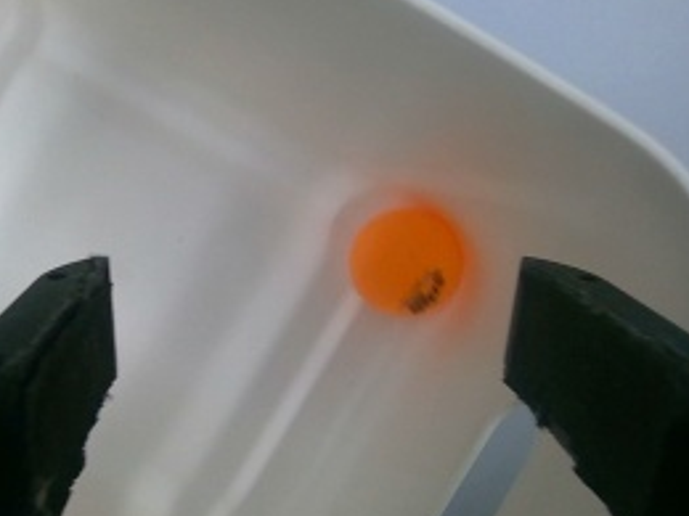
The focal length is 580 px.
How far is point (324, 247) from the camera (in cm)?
23.5
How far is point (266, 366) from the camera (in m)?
0.237
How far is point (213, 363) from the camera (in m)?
0.239
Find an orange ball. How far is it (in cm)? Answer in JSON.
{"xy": [409, 258], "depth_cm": 23.1}
